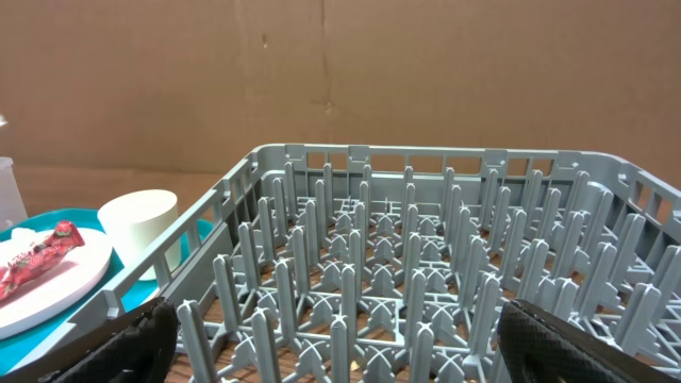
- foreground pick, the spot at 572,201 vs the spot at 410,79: the spot at 572,201
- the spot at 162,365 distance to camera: 0.088 m
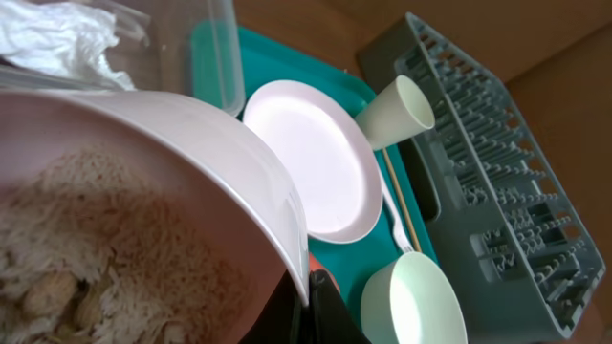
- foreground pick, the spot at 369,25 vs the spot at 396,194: the spot at 396,194
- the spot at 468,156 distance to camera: 0.412 m
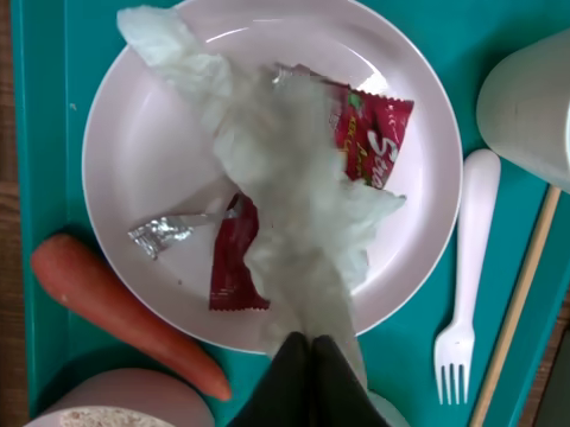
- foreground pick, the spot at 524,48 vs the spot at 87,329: the spot at 524,48
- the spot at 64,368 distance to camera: 0.244 m
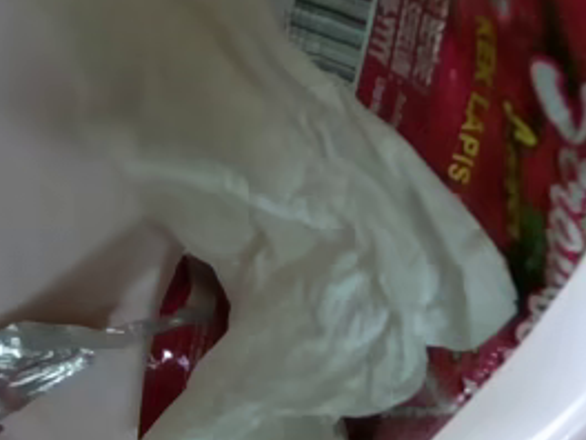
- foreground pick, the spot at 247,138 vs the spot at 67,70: the spot at 247,138
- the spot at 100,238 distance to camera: 0.147 m
